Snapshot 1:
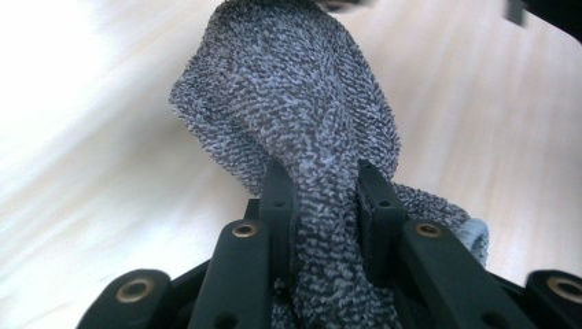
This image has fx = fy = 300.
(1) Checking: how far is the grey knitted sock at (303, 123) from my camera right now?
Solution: around 88 millimeters
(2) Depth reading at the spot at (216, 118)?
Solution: around 102 millimeters
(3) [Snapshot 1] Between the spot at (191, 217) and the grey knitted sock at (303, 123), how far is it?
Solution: around 92 millimeters
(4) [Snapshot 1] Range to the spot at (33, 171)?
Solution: around 144 millimeters
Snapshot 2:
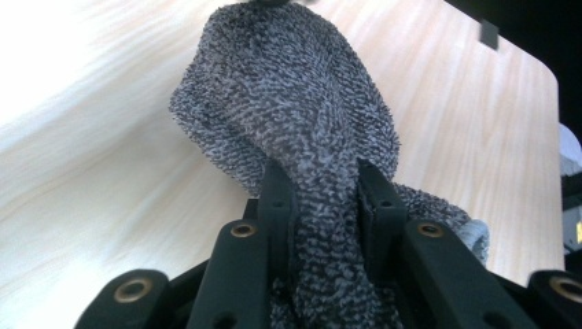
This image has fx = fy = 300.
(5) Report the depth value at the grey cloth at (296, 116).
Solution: around 87 millimeters
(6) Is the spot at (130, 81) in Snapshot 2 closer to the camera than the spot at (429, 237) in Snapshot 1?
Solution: no
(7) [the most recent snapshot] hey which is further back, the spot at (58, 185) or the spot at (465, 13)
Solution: the spot at (465, 13)
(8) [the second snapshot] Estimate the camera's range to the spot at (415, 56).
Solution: around 262 millimeters
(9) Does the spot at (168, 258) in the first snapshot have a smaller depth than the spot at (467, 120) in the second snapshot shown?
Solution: yes
